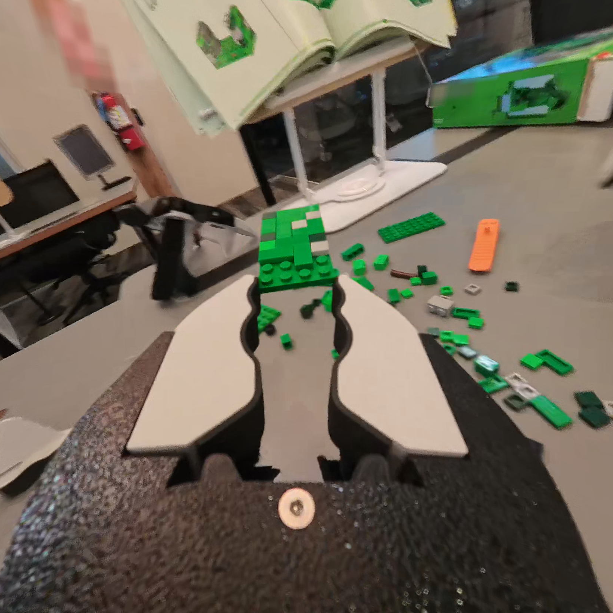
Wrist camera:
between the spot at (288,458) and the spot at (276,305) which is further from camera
The spot at (276,305)

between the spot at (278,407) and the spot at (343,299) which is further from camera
The spot at (278,407)

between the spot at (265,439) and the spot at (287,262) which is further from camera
The spot at (265,439)

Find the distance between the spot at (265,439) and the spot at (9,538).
21.8 centimeters

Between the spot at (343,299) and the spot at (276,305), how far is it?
19.5 centimeters

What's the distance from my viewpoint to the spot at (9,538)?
21.9 centimeters

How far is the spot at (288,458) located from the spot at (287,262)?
11.8 centimeters

